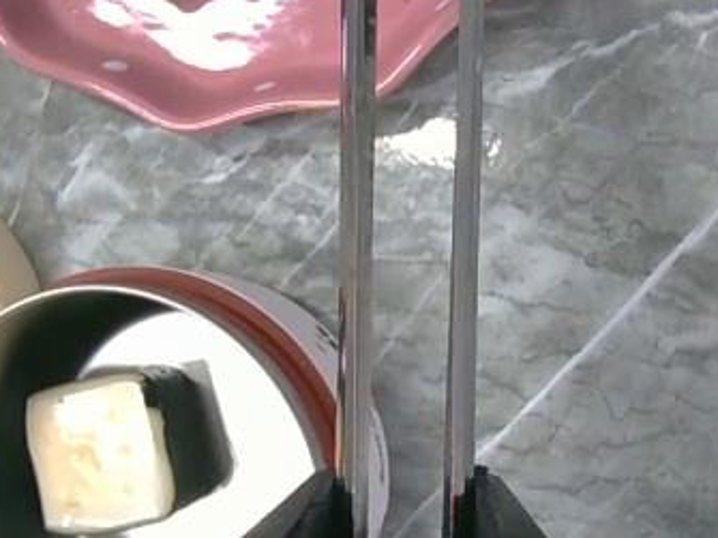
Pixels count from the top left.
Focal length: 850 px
Centering the tool tip on the pink dotted plate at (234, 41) calls for a sideways translation of 50 millimetres left.
The side-to-side move that centers the gripper on the food at (125, 444) is 78 millimetres left.
